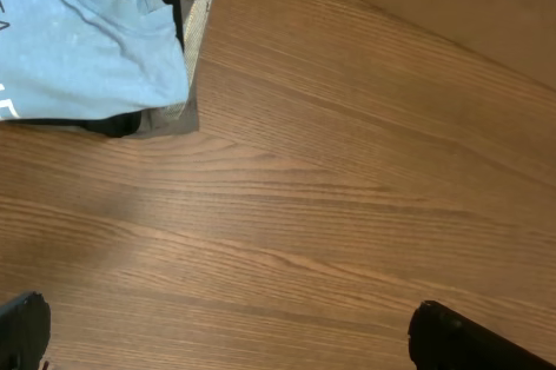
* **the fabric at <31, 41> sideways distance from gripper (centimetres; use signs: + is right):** -16
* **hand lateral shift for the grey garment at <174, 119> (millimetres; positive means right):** -60
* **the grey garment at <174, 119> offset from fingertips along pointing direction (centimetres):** 32
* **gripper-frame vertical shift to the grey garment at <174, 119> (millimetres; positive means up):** -48
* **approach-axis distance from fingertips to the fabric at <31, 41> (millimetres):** 251
